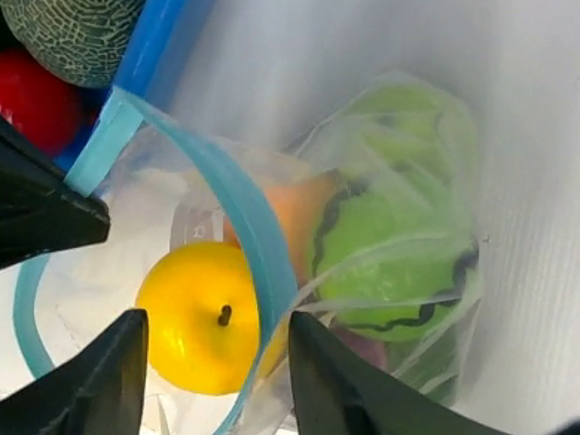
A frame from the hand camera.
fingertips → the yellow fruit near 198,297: 12.8 cm
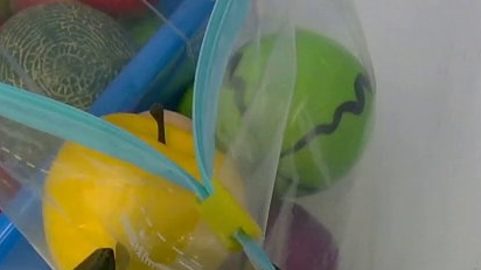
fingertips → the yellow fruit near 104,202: 3.0 cm
